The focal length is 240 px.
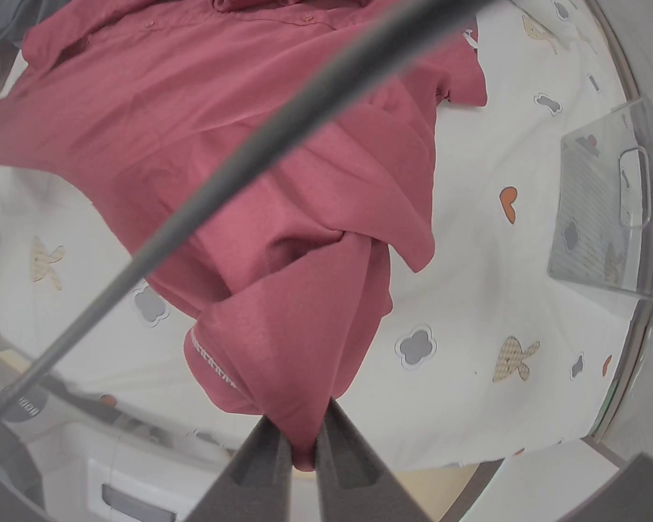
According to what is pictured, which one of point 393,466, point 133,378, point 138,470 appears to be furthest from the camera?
point 393,466

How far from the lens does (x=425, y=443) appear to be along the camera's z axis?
247 mm

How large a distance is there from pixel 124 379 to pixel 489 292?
0.43 metres

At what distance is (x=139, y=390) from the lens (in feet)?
0.69

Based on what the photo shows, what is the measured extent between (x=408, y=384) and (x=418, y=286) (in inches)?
4.23

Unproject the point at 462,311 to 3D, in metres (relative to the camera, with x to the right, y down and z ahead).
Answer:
(0.146, 0.052, 0.239)

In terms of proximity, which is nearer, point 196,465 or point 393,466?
point 196,465

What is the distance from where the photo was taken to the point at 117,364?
0.674 ft

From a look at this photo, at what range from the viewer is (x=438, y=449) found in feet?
0.82

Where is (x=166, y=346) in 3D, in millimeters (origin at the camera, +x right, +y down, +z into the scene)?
(-165, 89, 211)

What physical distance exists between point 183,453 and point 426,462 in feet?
0.99

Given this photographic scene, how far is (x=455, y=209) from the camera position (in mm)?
229

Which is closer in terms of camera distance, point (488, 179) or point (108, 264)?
point (108, 264)

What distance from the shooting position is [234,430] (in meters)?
0.23

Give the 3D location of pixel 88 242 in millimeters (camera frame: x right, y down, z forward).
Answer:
(-255, -24, 190)

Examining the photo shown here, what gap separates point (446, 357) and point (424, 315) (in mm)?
60

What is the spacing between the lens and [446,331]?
239mm

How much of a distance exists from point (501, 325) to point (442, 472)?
22.9 centimetres

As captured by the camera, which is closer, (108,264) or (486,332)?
(108,264)

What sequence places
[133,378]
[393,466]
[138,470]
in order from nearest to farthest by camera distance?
[138,470], [133,378], [393,466]

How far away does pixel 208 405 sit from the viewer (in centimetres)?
22.1

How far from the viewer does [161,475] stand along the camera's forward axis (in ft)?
0.51

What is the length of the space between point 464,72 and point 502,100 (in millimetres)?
90
